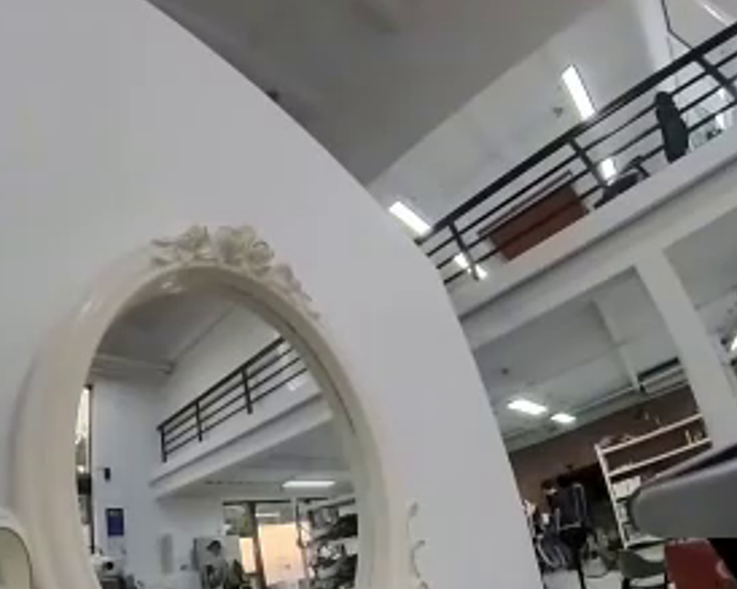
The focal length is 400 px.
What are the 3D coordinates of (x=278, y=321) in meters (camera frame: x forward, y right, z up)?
(0.662, -0.148, -0.042)

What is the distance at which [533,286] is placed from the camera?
3.341 m

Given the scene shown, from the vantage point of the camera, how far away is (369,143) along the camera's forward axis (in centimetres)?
517.7

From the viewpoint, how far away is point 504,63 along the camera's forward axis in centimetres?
467.5

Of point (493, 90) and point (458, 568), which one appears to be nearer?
point (458, 568)

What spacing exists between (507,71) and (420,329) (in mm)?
4759

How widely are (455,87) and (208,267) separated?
16.605ft

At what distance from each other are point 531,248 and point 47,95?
3.402 meters

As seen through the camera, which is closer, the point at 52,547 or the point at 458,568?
the point at 52,547

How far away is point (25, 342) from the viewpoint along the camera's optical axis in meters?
0.306

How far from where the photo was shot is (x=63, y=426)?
276 millimetres

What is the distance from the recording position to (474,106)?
195.20 inches

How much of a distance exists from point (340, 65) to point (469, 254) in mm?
2591

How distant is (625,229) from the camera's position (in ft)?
9.625

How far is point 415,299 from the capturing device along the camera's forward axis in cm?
123.8

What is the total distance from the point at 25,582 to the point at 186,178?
0.652 meters

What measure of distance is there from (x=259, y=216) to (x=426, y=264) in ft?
2.962

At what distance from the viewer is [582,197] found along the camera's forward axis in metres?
3.365

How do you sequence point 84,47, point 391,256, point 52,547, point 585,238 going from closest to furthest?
point 52,547 < point 84,47 < point 391,256 < point 585,238

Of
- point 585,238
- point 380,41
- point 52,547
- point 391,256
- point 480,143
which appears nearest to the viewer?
point 52,547

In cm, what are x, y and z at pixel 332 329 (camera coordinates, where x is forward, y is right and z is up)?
(71.5, -6.3, -6.1)

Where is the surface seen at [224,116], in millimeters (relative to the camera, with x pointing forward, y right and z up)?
(953, -333, 452)
